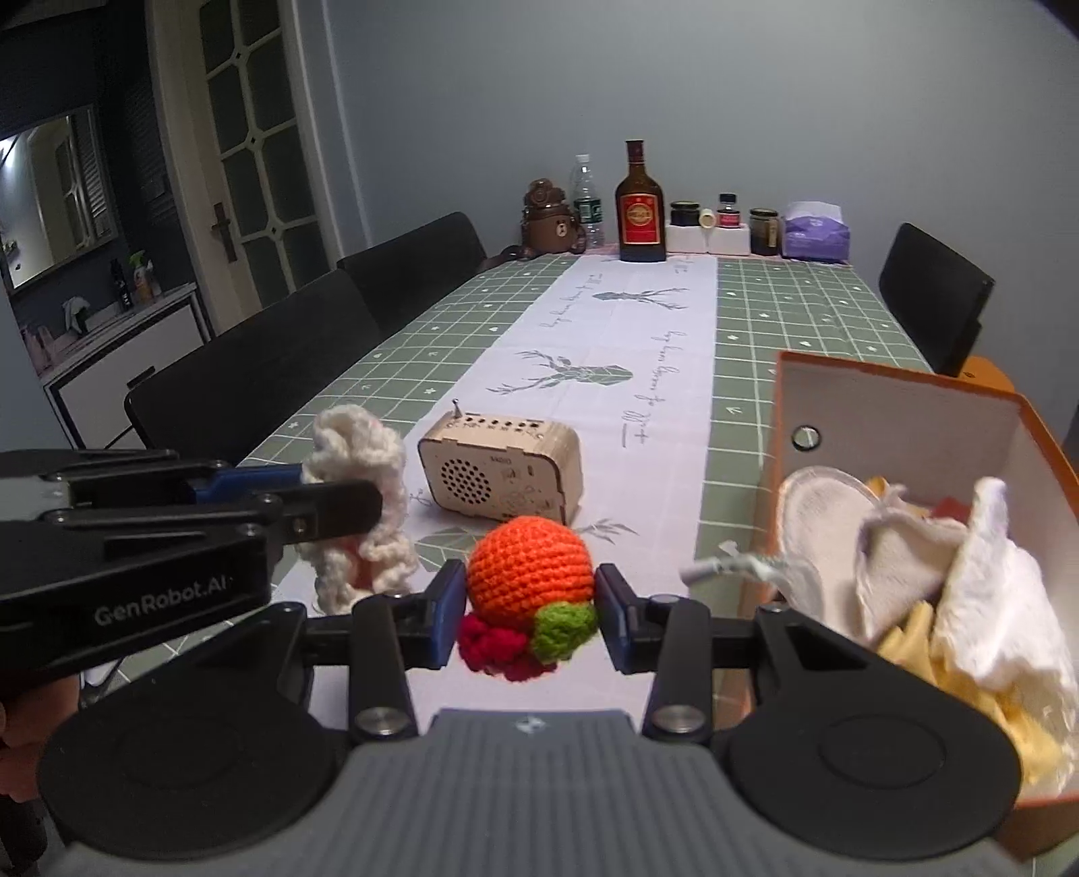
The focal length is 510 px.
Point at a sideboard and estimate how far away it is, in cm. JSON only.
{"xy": [129, 351], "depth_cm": 139.5}
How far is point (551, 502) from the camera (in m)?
0.351
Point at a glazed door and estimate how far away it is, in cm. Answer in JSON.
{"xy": [250, 129], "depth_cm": 129.0}
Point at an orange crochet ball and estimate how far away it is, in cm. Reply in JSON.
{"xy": [530, 564], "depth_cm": 13.4}
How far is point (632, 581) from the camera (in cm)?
32.4
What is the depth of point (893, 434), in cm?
30.5
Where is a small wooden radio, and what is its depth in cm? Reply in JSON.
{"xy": [503, 473], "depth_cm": 35.3}
